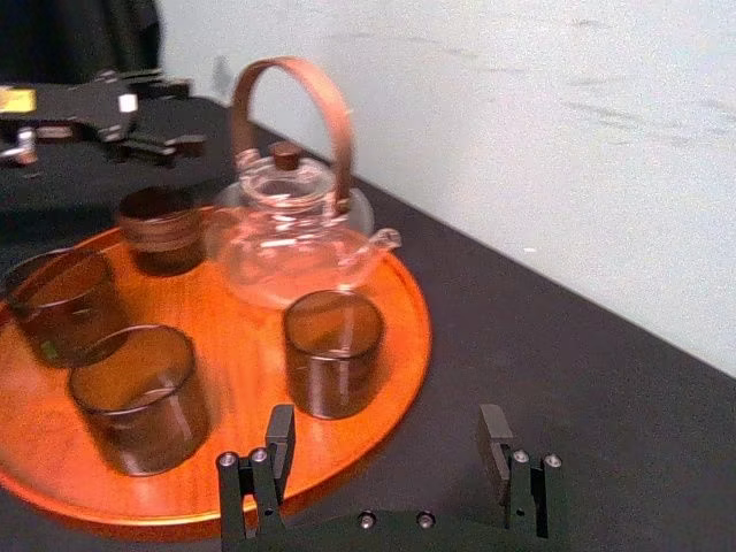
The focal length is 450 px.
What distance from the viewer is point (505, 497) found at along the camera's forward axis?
5.77 inches

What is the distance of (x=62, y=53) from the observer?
88.8cm

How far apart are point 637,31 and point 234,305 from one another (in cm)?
37.9

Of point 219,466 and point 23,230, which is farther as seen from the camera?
point 23,230

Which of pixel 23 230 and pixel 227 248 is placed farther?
pixel 23 230

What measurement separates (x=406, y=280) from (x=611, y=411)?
0.630 ft

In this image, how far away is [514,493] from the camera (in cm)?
14.3

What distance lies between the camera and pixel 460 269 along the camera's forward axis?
46.1cm

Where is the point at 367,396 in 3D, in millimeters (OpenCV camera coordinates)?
(-2, 76, 305)

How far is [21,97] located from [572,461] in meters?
0.489

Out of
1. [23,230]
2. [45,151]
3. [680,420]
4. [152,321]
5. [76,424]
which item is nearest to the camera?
[76,424]

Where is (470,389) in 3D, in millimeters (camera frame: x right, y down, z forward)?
(74, 78, 334)

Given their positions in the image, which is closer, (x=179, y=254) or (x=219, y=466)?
(x=219, y=466)

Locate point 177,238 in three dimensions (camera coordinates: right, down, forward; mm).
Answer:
(-167, -39, 391)

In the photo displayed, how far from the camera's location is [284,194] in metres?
0.353

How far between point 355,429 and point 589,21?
1.162 ft

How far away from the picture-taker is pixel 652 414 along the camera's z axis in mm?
326

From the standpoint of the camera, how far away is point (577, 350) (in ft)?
1.231

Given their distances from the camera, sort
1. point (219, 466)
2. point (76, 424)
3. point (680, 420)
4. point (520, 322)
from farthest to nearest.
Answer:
point (520, 322) > point (680, 420) > point (76, 424) > point (219, 466)

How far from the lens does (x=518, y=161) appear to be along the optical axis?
17.33 inches

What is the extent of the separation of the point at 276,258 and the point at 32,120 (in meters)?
0.218

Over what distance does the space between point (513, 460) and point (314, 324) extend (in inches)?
7.63

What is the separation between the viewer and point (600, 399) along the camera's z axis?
1.097 ft
